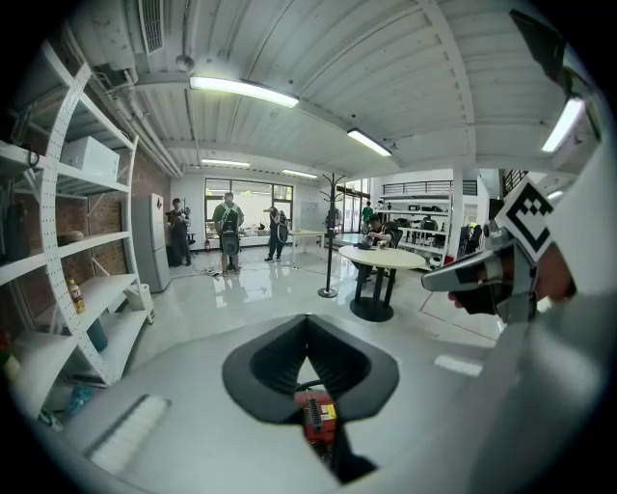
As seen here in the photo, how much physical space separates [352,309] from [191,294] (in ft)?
7.144

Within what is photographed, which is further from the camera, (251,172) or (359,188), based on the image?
(359,188)

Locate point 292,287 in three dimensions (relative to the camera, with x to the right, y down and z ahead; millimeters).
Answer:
(-224, 563, 2222)

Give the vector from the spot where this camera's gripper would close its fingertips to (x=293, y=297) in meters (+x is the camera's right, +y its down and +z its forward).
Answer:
(-0.189, 0.577, 1.797)

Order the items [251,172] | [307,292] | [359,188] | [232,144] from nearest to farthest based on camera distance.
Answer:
[307,292] → [232,144] → [251,172] → [359,188]

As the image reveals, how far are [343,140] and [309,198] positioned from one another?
3171 millimetres

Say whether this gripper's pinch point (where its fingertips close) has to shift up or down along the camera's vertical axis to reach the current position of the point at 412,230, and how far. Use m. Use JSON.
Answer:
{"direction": "up", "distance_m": 0.518}

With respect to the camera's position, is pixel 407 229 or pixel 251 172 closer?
pixel 407 229

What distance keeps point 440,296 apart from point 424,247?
4.602ft

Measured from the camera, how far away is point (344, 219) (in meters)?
5.691

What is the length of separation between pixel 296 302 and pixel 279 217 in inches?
83.24

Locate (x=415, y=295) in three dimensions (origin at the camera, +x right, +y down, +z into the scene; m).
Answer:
(1.641, 0.685, 1.885)

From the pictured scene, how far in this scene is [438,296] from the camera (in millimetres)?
1792

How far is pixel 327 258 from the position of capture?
403.1 cm

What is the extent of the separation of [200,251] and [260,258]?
2318mm

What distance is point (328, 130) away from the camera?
223.6 cm

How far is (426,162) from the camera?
274.1 cm

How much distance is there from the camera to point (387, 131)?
201.2 cm

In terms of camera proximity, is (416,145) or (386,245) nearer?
(386,245)

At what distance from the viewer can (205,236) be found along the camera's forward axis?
4257 millimetres

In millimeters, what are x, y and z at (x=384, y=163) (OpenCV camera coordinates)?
(2094, -2375, 3370)

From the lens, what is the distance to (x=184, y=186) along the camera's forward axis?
3552 millimetres

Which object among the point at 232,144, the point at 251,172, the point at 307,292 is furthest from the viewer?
the point at 251,172

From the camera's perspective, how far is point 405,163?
3.198m

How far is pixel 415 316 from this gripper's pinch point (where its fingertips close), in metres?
1.942

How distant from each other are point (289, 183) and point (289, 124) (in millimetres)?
3312

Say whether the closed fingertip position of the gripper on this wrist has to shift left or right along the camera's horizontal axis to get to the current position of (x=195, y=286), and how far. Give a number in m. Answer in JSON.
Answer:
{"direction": "left", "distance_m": 1.788}
